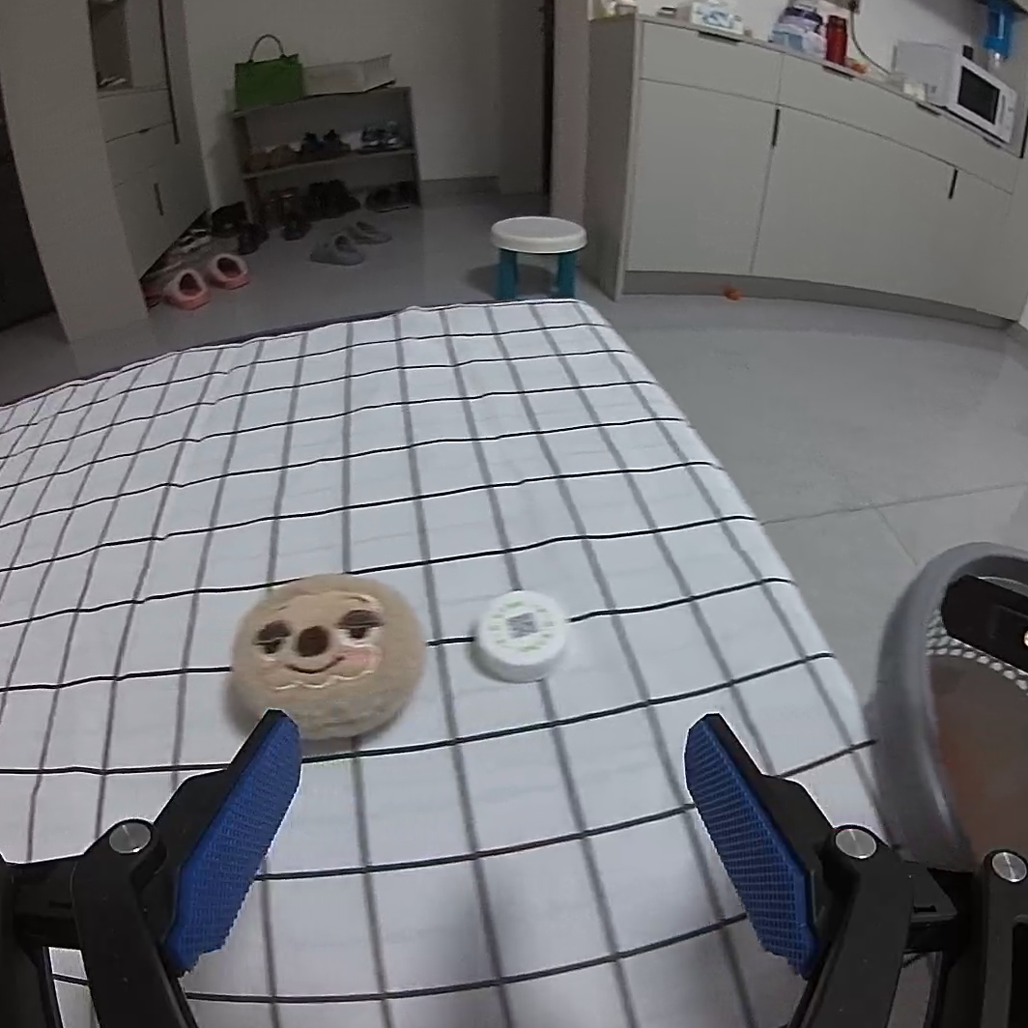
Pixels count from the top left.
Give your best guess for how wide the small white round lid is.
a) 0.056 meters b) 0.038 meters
b) 0.038 meters
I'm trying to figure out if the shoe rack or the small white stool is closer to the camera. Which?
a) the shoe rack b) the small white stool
b) the small white stool
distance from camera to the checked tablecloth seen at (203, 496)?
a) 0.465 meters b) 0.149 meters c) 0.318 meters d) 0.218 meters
c) 0.318 meters
